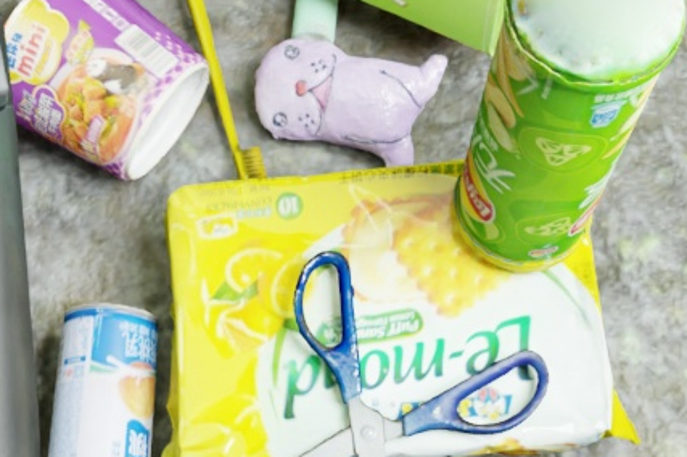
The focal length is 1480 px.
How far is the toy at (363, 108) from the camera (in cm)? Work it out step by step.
Endpoints: (256, 71), (436, 93)
Actual size ≈ 10.6 cm
Size in the image = √((436 - 256)² + (93 - 71)²) = 181 px
Depth = focal length · actual size / size in the image = 1480 · 10.6 / 181 = 86.7 cm
